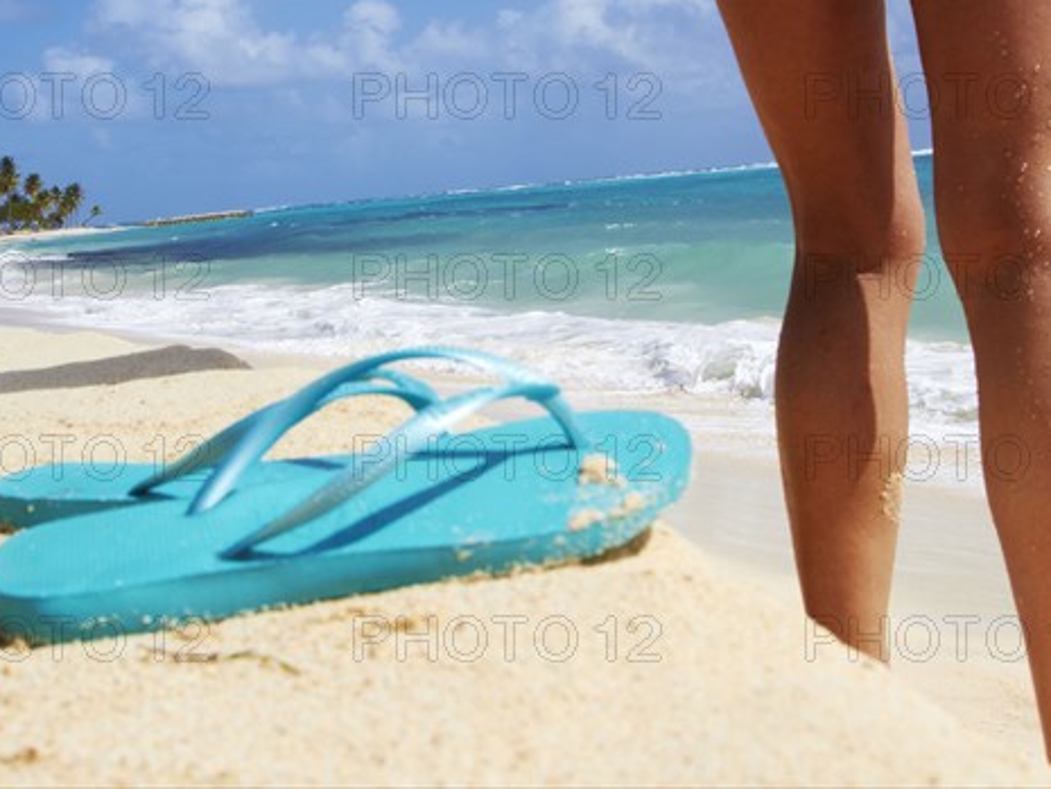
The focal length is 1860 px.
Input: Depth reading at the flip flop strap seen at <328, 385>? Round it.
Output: roughly 0.61 m
